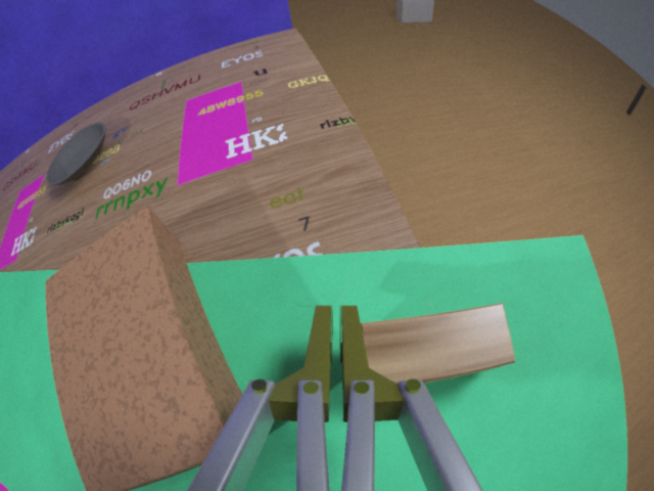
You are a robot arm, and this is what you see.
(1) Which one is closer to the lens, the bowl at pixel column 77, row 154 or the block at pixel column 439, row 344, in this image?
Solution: Going with the block.
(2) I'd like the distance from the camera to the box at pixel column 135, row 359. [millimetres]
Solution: Approximately 107 mm.
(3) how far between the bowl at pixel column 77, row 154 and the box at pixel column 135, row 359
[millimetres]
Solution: Roughly 300 mm.
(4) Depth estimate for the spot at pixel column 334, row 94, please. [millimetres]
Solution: 247 mm from the camera.
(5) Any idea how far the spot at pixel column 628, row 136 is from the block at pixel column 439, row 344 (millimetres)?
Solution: Around 2515 mm, point to point.
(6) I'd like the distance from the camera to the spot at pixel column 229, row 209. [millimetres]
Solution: 194 mm, roughly.
